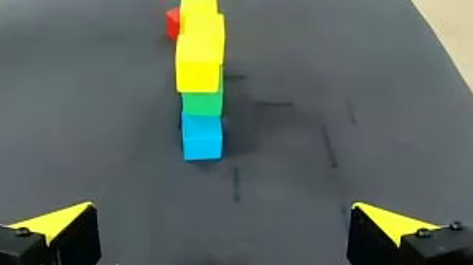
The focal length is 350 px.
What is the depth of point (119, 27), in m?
0.41
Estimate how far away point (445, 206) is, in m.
0.25
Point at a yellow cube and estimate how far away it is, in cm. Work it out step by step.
Pixel: (198, 53)
Edge pixels: (199, 37), (199, 91)
Span in pixels = 91 - 37 = 54 px
Actual span ~ 3.9 cm
Depth = focal length * actual span / span in pixels = 350 * 3.9 / 54 = 25.3 cm
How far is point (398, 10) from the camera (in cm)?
49.3
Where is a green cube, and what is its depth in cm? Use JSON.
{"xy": [205, 106], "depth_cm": 25.8}
